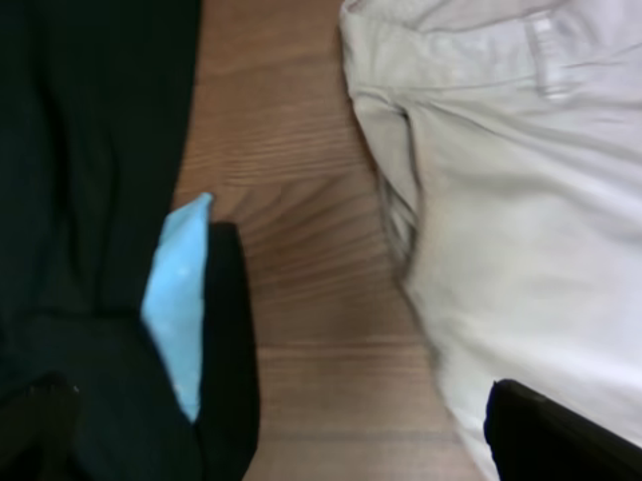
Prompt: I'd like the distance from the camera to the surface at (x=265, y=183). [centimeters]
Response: around 32.8 cm

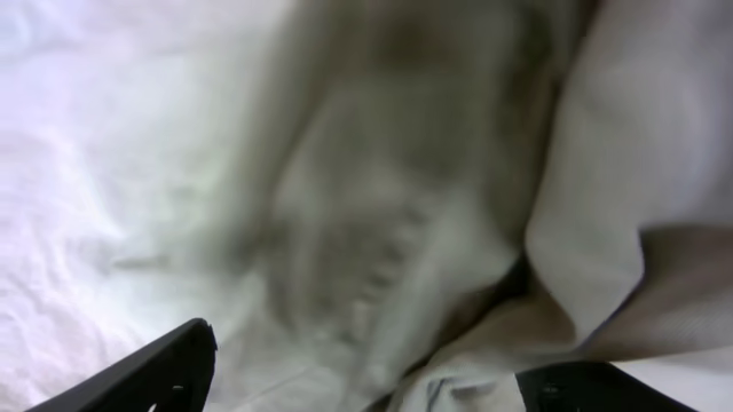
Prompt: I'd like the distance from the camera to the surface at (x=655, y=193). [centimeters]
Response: around 7.9 cm

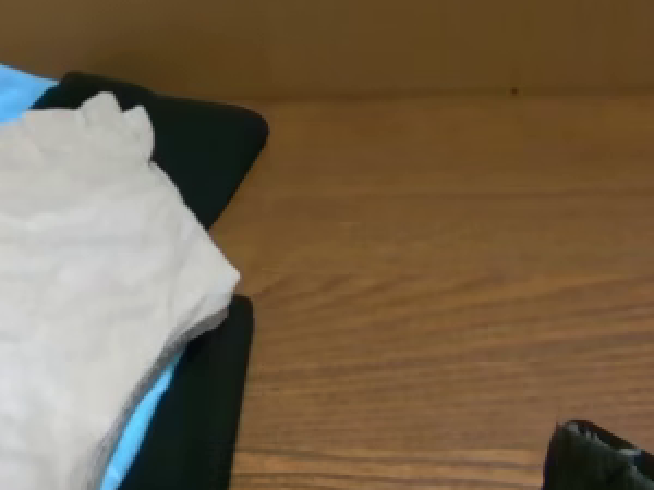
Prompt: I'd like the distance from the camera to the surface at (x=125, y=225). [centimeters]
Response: around 37.6 cm

